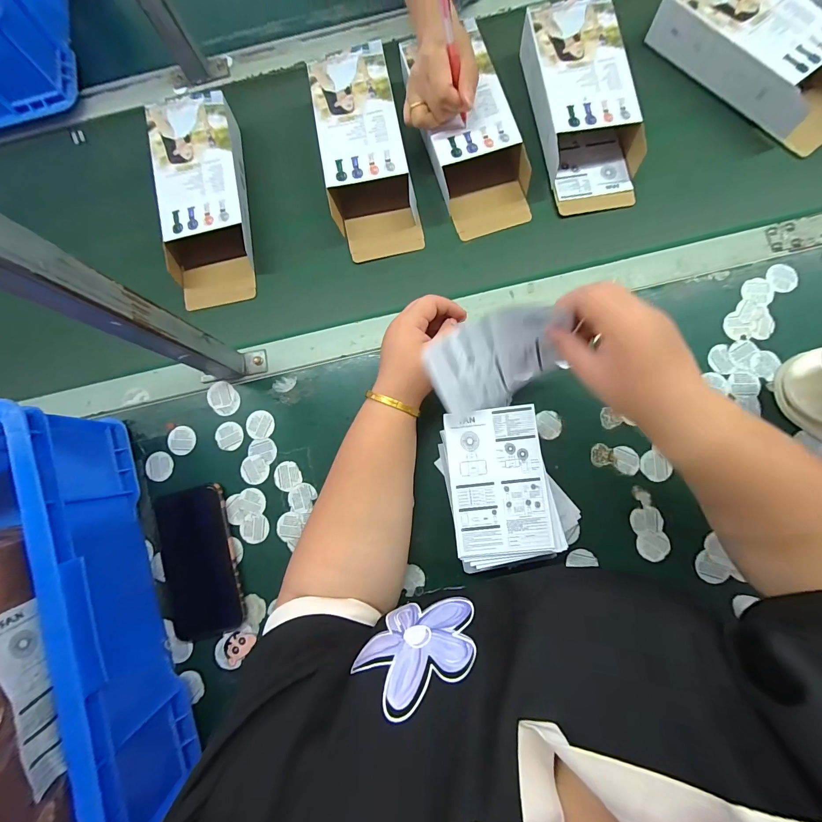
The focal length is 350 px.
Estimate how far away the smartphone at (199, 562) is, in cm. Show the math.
Edge pixels: (184, 489), (214, 637)
Actual span parallel to the image plane ≈ 17.3 cm
Apparent span = √((214 − 184)² + (637 − 489)²) = 151 px
Depth = focal length × actual span / apparent span = 350 × 17.3 / 151 = 40.1 cm
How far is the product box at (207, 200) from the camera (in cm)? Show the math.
Edge pixels: (189, 93), (217, 307)
Actual span parallel to the image plane ≈ 27.5 cm
Apparent span = √((217 − 189)² + (307 − 93)²) = 216 px
Depth = focal length × actual span / apparent span = 350 × 27.5 / 216 = 44.6 cm
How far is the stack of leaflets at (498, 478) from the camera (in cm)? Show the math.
Edge pixels: (488, 409), (527, 561)
Actual span parallel to the image plane ≈ 16.6 cm
Apparent span = √((527 − 488)² + (561 − 409)²) = 157 px
Depth = focal length × actual span / apparent span = 350 × 16.6 / 157 = 37.0 cm
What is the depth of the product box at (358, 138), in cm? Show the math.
Edge pixels: (339, 52), (384, 258)
Actual span parallel to the image plane ≈ 26.3 cm
Apparent span = √((384 − 339)² + (258 − 52)²) = 211 px
Depth = focal length × actual span / apparent span = 350 × 26.3 / 211 = 43.6 cm
